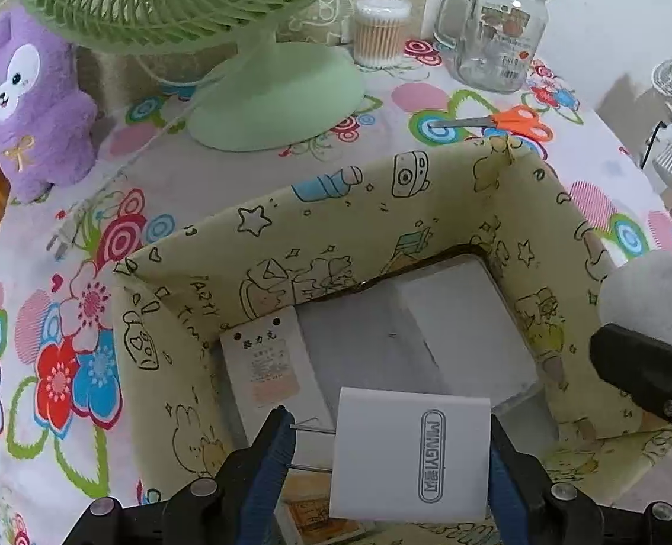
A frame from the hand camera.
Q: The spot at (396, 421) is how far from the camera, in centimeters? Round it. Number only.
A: 9
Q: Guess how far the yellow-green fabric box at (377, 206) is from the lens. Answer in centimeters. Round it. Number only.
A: 15
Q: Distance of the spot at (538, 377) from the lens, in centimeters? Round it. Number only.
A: 16
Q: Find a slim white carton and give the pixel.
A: (269, 365)
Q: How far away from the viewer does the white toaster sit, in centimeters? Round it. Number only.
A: not in this picture
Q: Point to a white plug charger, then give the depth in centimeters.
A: (412, 457), 9 cm
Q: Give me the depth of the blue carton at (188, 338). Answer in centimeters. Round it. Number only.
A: not in this picture
